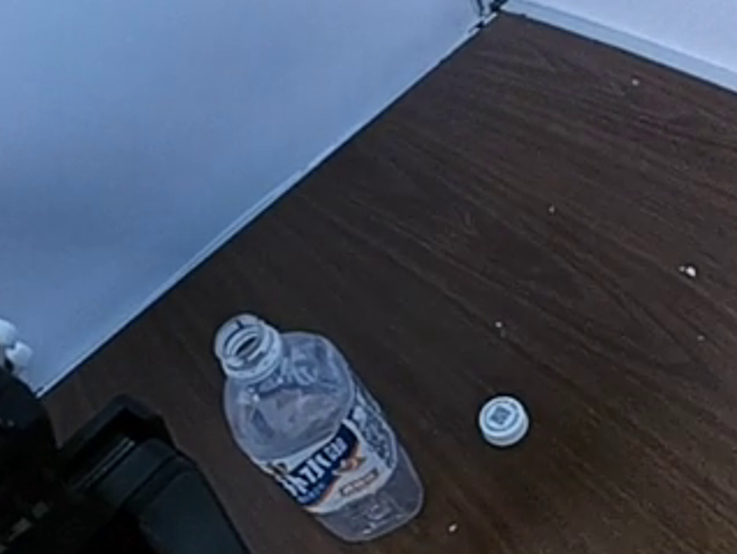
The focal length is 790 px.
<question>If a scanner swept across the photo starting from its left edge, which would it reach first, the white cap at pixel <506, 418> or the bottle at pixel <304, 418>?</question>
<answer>the bottle</answer>
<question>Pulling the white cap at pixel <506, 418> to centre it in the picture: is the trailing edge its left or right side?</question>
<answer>right</answer>
